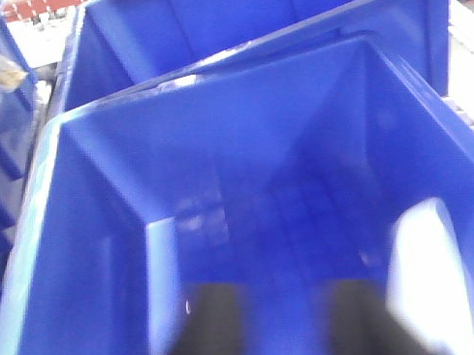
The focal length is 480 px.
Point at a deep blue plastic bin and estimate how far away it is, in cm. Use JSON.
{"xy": [142, 32], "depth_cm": 80.5}
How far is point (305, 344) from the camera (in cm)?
43.6
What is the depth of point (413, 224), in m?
0.45
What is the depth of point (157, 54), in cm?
82.7
